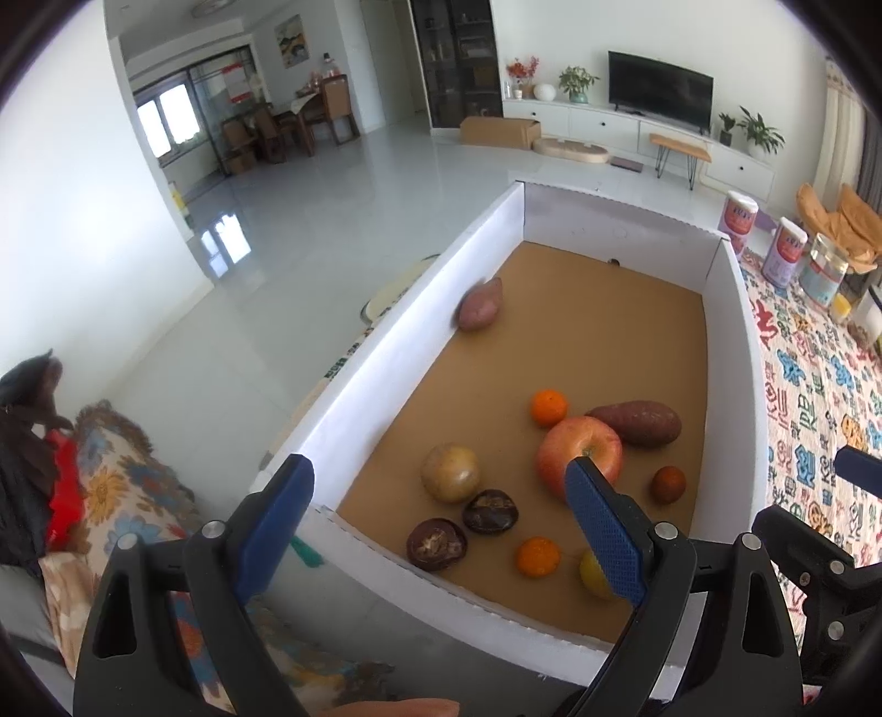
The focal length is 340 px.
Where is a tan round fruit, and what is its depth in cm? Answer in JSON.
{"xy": [450, 472], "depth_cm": 23.8}
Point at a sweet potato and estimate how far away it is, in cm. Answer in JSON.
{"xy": [633, 423], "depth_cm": 24.4}
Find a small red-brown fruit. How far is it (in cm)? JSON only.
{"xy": [667, 484], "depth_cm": 21.4}
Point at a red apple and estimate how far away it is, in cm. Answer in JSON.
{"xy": [562, 446], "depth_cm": 22.6}
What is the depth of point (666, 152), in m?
1.75
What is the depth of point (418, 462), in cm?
28.6
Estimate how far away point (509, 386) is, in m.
0.32
